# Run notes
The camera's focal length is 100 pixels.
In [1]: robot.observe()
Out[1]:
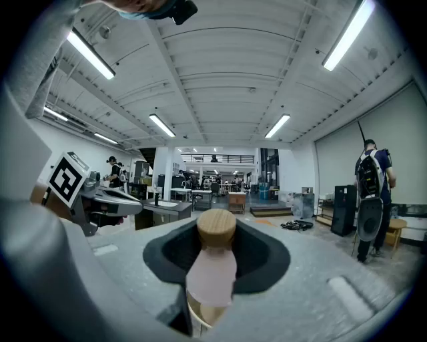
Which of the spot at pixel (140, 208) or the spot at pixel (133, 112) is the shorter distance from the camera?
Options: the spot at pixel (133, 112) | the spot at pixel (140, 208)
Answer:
the spot at pixel (140, 208)
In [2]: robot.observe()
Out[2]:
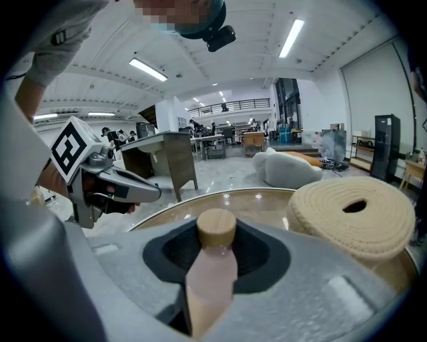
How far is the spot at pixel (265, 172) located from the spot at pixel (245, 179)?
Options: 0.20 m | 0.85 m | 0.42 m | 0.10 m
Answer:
0.42 m
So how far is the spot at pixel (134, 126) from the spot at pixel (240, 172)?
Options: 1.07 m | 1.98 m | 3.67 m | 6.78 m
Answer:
6.78 m
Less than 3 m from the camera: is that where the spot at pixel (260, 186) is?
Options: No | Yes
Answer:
Yes
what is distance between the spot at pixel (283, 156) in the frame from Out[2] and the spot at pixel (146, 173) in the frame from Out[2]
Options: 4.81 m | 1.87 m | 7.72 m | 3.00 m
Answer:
1.87 m
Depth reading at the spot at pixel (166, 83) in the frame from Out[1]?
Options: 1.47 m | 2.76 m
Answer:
1.47 m
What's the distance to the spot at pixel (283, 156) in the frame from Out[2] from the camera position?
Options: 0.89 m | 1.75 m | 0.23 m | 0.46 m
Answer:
0.89 m
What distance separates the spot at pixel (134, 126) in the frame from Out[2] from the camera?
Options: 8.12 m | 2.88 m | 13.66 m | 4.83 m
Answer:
4.83 m
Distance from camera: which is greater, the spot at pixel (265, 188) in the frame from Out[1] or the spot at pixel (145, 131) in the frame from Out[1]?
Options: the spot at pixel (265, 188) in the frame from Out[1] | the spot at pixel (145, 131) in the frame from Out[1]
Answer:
the spot at pixel (265, 188) in the frame from Out[1]
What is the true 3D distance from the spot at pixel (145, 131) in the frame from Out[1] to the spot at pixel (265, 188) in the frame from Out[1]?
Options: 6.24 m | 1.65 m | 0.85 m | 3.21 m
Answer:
6.24 m
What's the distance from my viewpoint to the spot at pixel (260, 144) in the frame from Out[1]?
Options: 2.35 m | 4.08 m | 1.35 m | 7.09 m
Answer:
4.08 m
